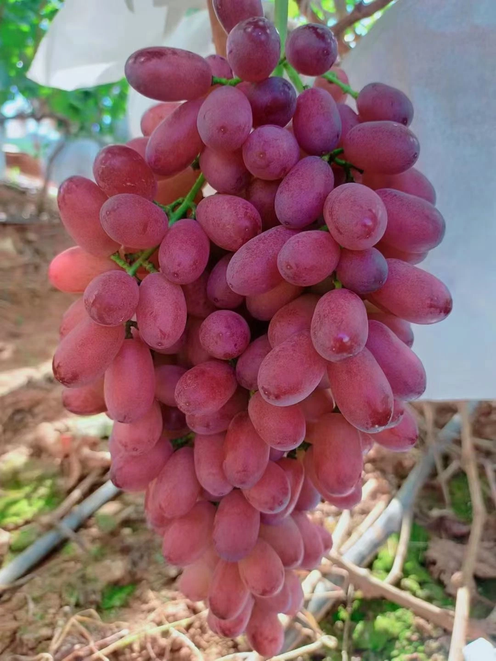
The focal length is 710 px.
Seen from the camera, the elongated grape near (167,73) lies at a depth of 27.2 cm.
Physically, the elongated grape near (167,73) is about 3.4 cm in length.
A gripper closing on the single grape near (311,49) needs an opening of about 2.1 cm.
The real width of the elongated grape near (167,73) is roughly 2.0 cm.
